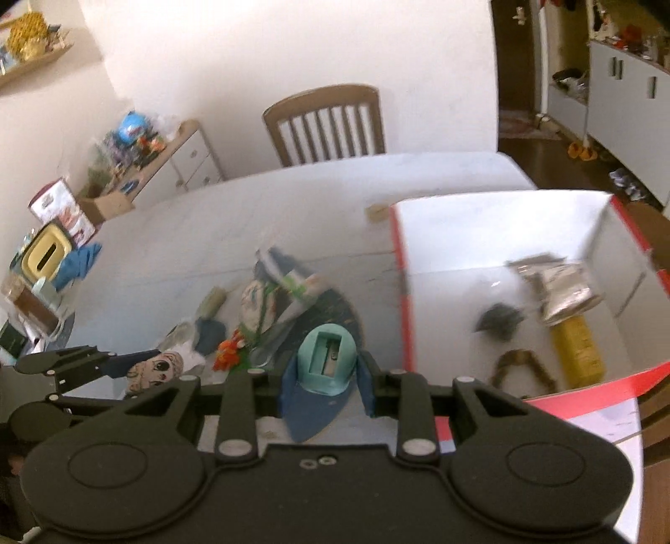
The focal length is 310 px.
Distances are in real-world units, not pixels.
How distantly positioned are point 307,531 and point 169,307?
0.47 m

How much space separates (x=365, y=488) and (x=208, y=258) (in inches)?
19.82

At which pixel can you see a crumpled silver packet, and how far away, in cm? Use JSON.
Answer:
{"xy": [557, 289], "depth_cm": 25.9}

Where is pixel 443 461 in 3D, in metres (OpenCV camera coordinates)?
(0.023, 0.036, 0.054)

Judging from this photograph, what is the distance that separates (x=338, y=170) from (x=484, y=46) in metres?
0.94

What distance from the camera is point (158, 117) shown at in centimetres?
105.4

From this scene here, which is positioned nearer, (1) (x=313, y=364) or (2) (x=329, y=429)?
(1) (x=313, y=364)

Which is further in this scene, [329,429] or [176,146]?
[176,146]

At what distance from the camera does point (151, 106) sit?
3.463 feet

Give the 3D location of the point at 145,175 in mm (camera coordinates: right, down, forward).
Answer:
(-617, -379, 870)

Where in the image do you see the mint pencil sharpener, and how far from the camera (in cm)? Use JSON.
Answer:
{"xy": [329, 362], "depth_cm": 13.6}

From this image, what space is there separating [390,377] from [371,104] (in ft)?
3.74

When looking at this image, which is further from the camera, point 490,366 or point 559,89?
point 559,89

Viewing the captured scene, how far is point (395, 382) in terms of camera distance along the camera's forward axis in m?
0.10

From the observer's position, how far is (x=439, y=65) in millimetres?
914

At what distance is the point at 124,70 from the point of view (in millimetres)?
898

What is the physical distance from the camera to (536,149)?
181.2cm

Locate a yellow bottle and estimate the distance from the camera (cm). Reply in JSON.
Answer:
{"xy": [580, 350], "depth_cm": 21.9}

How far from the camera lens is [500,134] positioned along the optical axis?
2.00 meters

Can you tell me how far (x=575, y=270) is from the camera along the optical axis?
25.8 centimetres
